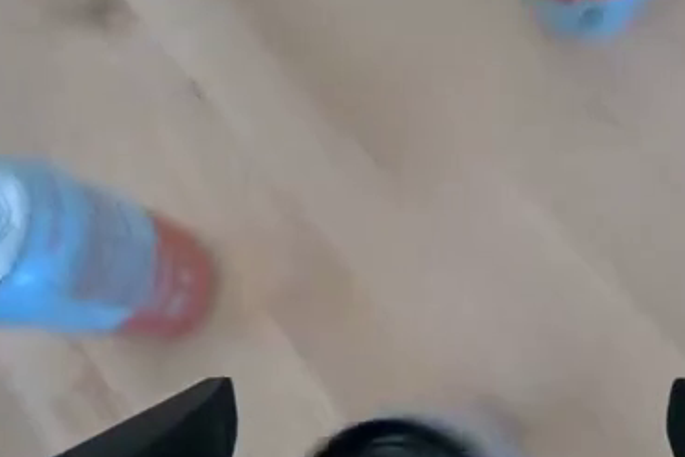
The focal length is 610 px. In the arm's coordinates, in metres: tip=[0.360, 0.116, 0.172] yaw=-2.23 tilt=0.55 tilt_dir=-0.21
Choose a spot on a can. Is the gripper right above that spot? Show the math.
Can: at (38, 253)
Spot straight below the gripper: (523, 398)
Offset right in the picture ≈ -0.158 m
Offset up in the picture ≈ 0.049 m
Picture right, in the arm's axes = (cos(yaw), sin(yaw)) = (cos(-2.23), sin(-2.23)) = (-0.612, -0.790)
Picture up, in the arm's axes = (-sin(yaw), cos(yaw)) = (0.790, -0.612)
Move = offset right · picture right + offset up · picture up = -0.158 · (-0.612, -0.790) + 0.049 · (0.790, -0.612) = (0.135, 0.095) m
New position = tip + move = (0.360, 0.116) + (0.135, 0.095) = (0.495, 0.211) m
Length of the move = √(0.135² + 0.095²) = 0.165 m
Lined up (within 0.02 m)? 0.165 ≥ 0.02, so no
